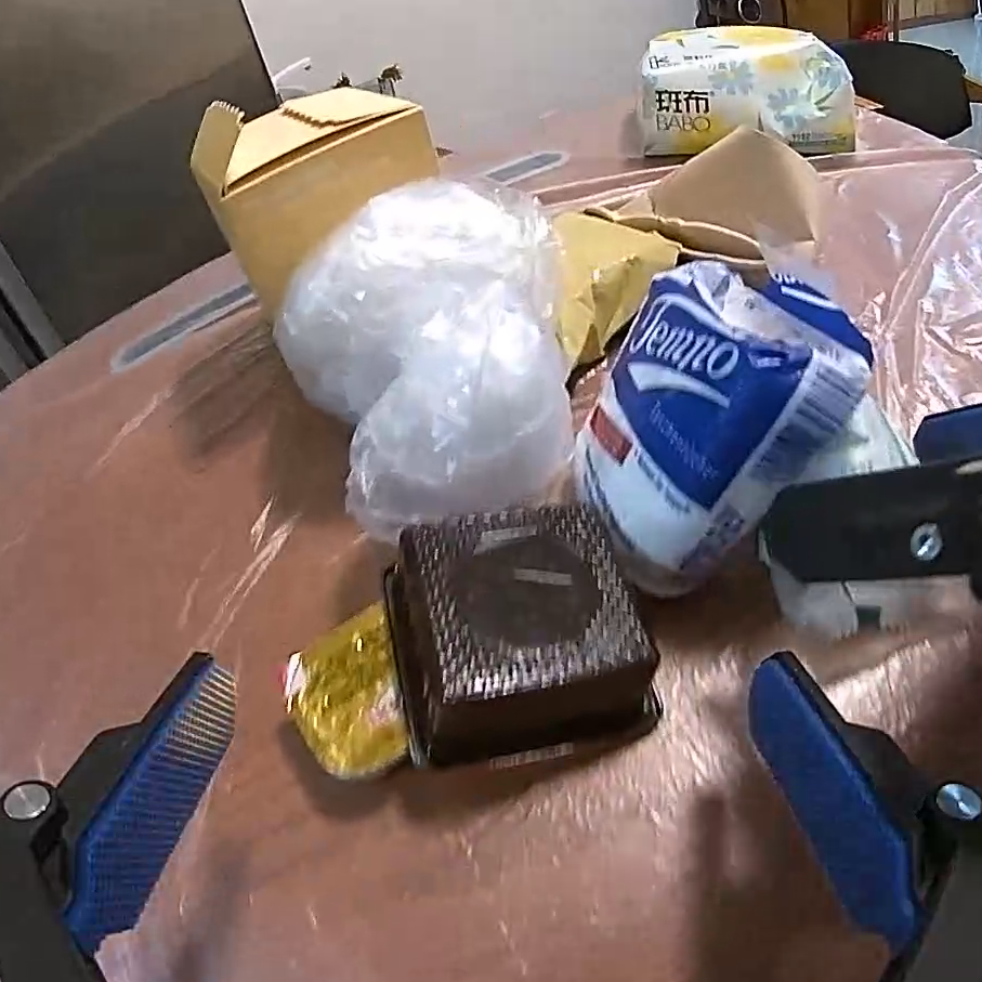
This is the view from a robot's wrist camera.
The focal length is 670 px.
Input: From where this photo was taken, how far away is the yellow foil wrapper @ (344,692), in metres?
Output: In this image, the depth of the yellow foil wrapper @ (344,692) is roughly 0.141 metres.
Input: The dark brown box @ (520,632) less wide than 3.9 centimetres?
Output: Nope.
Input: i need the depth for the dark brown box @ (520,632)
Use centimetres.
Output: In camera coordinates, the dark brown box @ (520,632) has a depth of 12.6 centimetres.
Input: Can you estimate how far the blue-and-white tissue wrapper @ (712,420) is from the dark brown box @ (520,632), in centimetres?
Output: Measured point to point, the dark brown box @ (520,632) and the blue-and-white tissue wrapper @ (712,420) are 5.7 centimetres apart.
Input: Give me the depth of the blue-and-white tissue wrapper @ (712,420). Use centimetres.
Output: The blue-and-white tissue wrapper @ (712,420) is at a depth of 12.7 centimetres.
